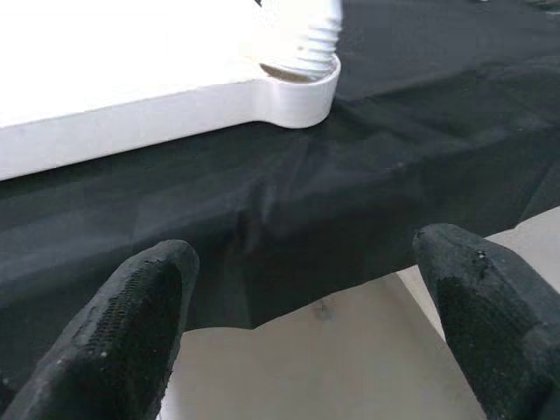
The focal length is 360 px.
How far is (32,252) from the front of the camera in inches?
7.15

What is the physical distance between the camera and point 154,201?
0.207 metres

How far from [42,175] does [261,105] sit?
0.473 feet

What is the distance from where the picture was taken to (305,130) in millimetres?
257

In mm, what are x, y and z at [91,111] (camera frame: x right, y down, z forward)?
(-110, -57, 204)

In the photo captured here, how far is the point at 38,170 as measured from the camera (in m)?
0.214

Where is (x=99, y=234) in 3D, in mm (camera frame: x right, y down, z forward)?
(-98, 12, 191)

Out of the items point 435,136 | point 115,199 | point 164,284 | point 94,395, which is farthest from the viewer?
point 435,136

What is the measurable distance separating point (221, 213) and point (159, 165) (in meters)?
0.057

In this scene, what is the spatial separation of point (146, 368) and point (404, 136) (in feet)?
0.781

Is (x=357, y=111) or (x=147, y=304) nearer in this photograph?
(x=147, y=304)

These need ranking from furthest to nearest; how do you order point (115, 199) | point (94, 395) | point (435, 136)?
1. point (435, 136)
2. point (115, 199)
3. point (94, 395)

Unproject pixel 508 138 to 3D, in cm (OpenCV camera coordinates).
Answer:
(16.9, -5.4, 26.3)

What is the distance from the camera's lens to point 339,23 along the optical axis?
0.208 meters

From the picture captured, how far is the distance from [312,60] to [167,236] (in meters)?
0.137

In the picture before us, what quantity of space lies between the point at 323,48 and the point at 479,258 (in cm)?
17.8

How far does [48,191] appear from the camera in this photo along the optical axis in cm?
20.9

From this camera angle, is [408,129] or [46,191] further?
[408,129]

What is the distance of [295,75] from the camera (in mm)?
230

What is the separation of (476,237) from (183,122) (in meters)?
0.195

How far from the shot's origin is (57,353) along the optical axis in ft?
0.190

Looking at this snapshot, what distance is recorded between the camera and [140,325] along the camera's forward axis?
0.068 meters

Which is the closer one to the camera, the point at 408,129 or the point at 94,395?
the point at 94,395
